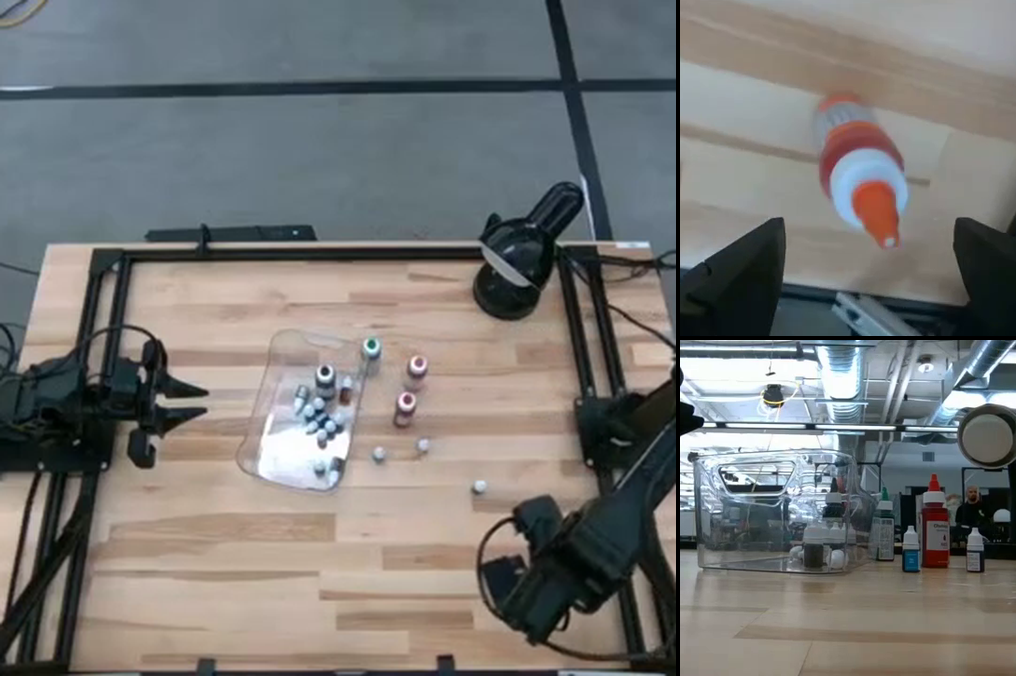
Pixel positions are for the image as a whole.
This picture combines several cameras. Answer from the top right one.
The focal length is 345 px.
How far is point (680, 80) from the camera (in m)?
0.193
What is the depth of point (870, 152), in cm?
12.3
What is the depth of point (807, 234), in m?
0.249
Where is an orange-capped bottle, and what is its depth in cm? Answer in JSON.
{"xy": [857, 174], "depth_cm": 12.1}
